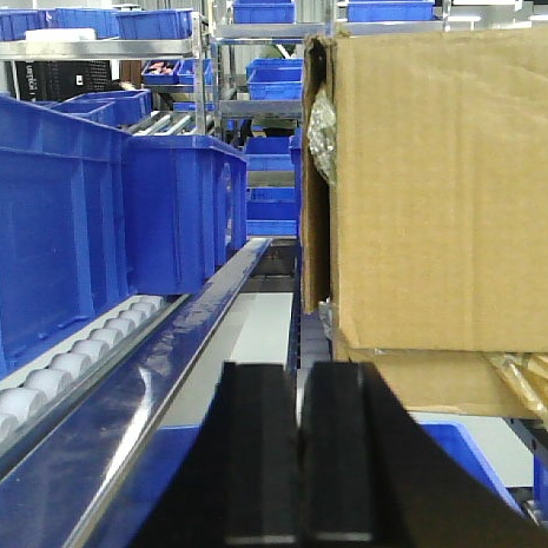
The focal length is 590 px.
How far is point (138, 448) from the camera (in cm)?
22.4
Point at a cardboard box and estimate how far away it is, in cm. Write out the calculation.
Pixel: (499, 218)
Endpoints: (488, 31), (488, 413)
Size in pixels = 413 - 31 = 382 px
Physical size: about 19.4 cm
Depth = focal length * physical size / size in pixels = 590 * 19.4 / 382 = 30.0 cm
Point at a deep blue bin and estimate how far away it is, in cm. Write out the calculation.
Pixel: (158, 24)
Endpoints: (119, 26), (191, 23)
Size in pixels = sqrt((191 - 119)^2 + (26 - 23)^2) = 72 px
Physical size: about 31.0 cm
Depth = focal length * physical size / size in pixels = 590 * 31.0 / 72 = 254.0 cm
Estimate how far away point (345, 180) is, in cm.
29.9
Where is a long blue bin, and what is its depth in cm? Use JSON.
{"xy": [24, 230], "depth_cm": 38.0}
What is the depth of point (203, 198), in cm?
64.0
